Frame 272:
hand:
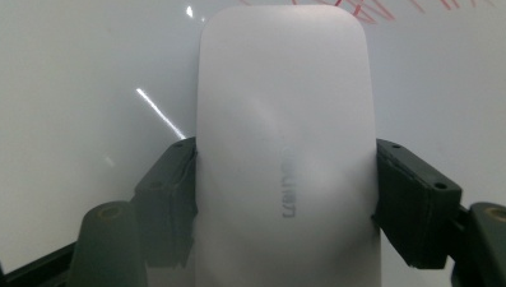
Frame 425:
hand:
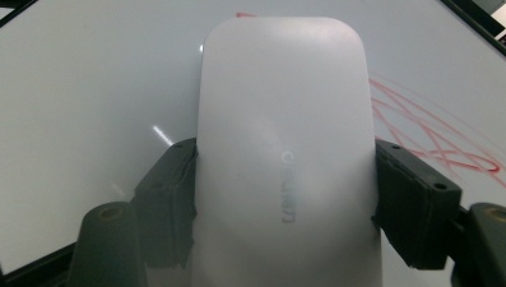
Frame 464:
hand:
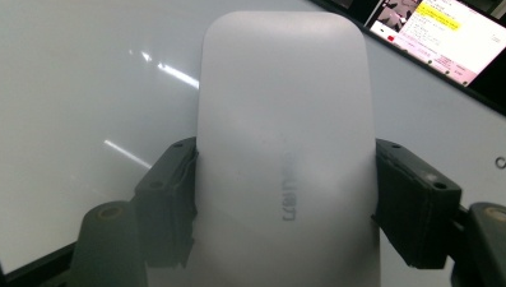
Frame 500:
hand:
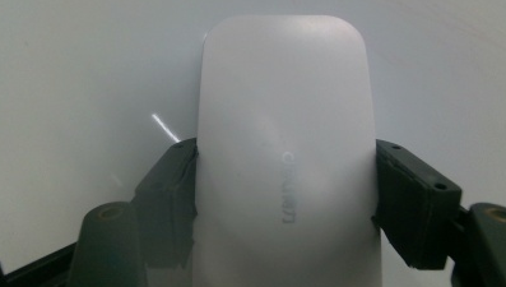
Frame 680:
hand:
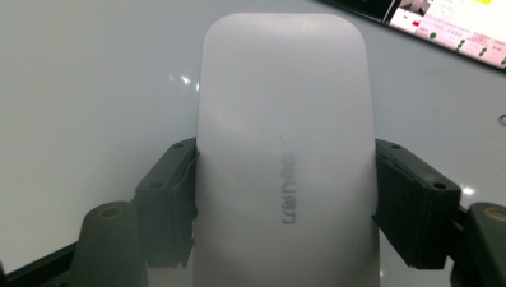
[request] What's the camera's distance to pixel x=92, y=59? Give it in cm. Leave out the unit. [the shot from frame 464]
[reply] 13.3
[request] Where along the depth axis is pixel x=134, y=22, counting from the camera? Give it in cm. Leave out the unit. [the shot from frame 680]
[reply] 16.4
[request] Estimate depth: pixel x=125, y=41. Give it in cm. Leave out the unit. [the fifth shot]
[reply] 16.3
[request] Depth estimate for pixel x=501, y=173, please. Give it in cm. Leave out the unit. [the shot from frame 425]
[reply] 11.9
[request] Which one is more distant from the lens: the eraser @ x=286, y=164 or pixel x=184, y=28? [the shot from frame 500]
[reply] pixel x=184, y=28
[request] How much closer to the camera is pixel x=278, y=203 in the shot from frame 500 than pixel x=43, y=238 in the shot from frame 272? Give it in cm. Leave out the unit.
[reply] 4.8
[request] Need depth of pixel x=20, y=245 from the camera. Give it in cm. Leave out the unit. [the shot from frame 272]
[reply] 13.4
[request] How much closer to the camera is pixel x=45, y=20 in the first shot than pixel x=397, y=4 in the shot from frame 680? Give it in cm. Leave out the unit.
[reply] 120.1
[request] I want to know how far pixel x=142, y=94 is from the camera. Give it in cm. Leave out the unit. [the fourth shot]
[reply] 13.4
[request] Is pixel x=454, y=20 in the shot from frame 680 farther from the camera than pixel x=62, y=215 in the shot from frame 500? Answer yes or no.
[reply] yes
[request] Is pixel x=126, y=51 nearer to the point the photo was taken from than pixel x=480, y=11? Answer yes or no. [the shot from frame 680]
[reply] yes
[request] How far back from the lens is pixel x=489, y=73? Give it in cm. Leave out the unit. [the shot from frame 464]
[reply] 131.5
